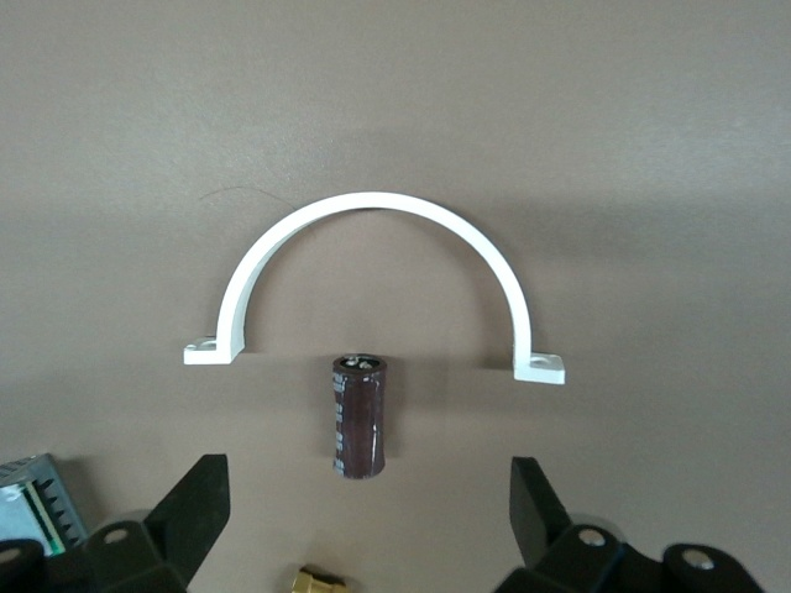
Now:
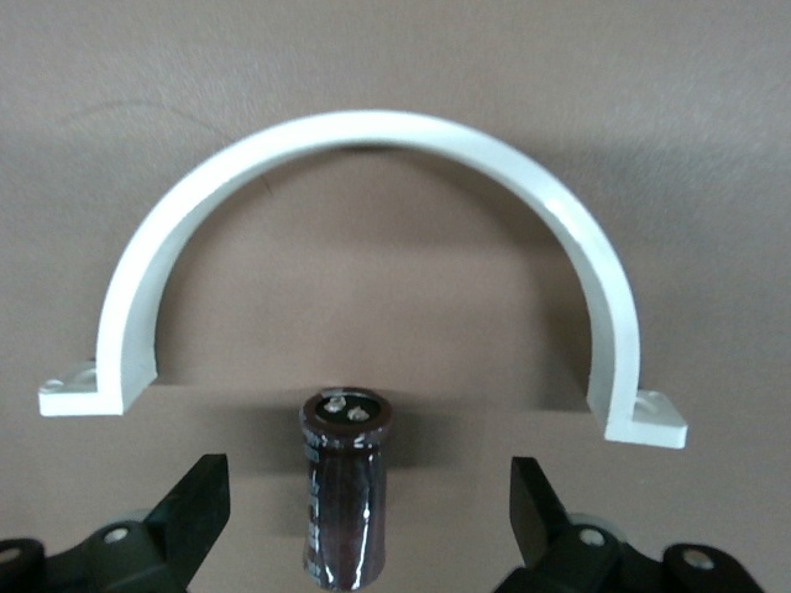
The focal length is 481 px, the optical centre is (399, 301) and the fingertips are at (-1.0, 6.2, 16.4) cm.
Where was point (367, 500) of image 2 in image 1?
[372, 418]
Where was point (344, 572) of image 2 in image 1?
[358, 464]
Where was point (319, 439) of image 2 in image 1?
[342, 377]
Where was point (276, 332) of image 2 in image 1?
[316, 319]
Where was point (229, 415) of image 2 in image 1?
[287, 371]
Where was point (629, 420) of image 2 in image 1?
[528, 366]
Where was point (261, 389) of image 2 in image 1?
[307, 354]
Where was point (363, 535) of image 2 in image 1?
[370, 441]
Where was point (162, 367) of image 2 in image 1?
[248, 341]
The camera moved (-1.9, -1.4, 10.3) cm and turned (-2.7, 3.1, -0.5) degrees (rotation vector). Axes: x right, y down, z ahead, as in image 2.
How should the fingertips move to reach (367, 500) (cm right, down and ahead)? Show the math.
Match in image 1: (372, 418)
Lens distortion: small
Without the rotation = (372, 418) rotated by (2.7, -3.1, 0.5) degrees = (345, 394)
Shift in y = 394 - 500 = -106 px
Pixels from centre = 394 - 301 = 93 px
Depth = (focal length * move down - pixels from centre * move ahead) / shift = (481 * (-1.4) - 93 * 10.3) / (-106) = (-673.4 - 957.9) / (-106) = -1631.3 / (-106) = 15.4 cm
Right of the camera = (x - centre x) * depth / focal length = (367 - 399) * 15.4 / 481 = -1.0 cm
Down from the camera = (y - centre y) * depth / focal length = (500 - 301) * 15.4 / 481 = 6.4 cm
From the fingertips = (right, down, depth) - fingertips = (-1.0, 6.4, 15.4) - (-1.0, 6.2, 16.4) = (0.0, 0.2, -1.0) cm
If I closed now, would that point be between the fingertips? yes
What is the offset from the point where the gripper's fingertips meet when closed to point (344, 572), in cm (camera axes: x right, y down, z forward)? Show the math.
Match in image 1: (358, 464)
Lens distortion: small
Without the rotation = (358, 464) rotated by (2.7, -3.1, 0.5) degrees = (331, 440)
Shift in y = 440 - 572 = -132 px
Pixels from centre = 440 - 301 = 139 px
Depth = (focal length * move down - pixels from centre * move ahead) / shift = (481 * (-1.4) - 139 * 10.3) / (-132) = (-673.4 - 1431.7) / (-132) = -2105.1 / (-132) = 15.9 cm
Right of the camera = (x - centre x) * depth / focal length = (344 - 399) * 15.9 / 481 = -1.8 cm
Down from the camera = (y - centre y) * depth / focal length = (572 - 301) * 15.9 / 481 = 9.0 cm
From the fingertips = (right, down, depth) - fingertips = (-1.8, 9.0, 15.9) - (-1.0, 6.2, 16.4) = (-0.8, 2.8, -0.5) cm
If I closed now, would that point be between the fingertips? no
